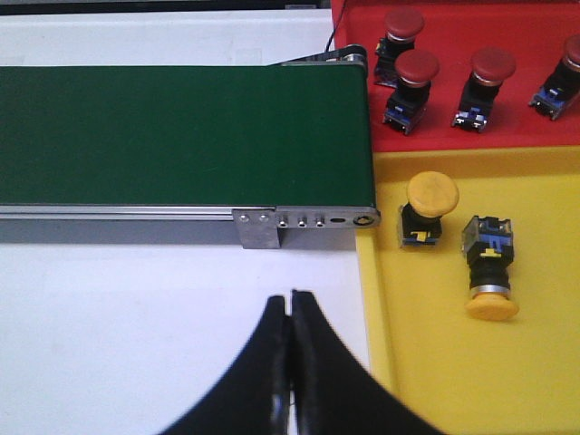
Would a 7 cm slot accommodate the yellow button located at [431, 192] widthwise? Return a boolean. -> true
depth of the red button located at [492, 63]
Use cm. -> 39.0
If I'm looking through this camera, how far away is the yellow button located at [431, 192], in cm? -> 33.3
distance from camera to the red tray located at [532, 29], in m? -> 0.521
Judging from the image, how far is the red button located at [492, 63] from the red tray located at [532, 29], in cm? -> 18.8
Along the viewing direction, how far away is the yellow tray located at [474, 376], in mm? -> 340
